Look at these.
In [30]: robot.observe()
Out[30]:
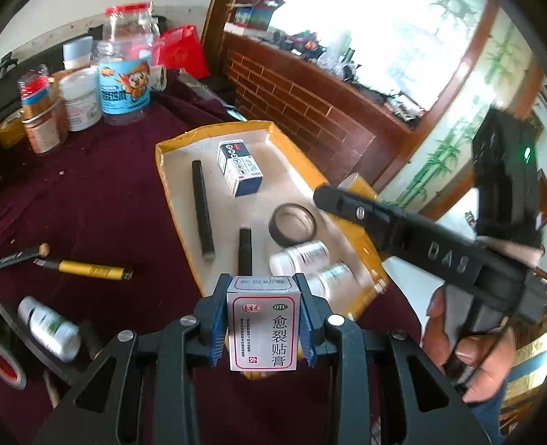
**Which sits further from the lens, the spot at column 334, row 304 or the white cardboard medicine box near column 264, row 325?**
The spot at column 334, row 304.

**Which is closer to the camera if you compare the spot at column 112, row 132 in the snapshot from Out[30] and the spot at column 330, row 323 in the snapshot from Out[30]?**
The spot at column 330, row 323 in the snapshot from Out[30].

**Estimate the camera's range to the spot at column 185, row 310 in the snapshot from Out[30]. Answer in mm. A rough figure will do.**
183 millimetres.

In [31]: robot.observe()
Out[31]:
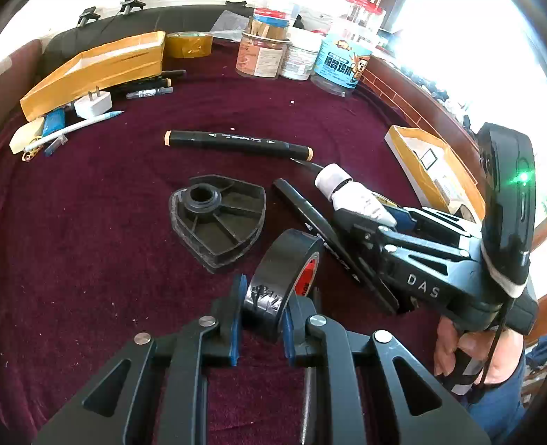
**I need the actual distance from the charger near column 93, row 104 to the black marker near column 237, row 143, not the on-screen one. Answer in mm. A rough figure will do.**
190 millimetres.

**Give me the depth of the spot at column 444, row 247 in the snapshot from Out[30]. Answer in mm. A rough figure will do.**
69 millimetres.

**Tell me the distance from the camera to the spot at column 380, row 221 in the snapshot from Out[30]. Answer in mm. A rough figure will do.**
96 millimetres.

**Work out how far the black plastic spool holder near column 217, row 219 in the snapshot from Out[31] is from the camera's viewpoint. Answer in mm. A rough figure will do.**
130 millimetres.

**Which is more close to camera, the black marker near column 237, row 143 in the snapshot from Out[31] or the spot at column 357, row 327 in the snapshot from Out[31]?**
The spot at column 357, row 327 in the snapshot from Out[31].

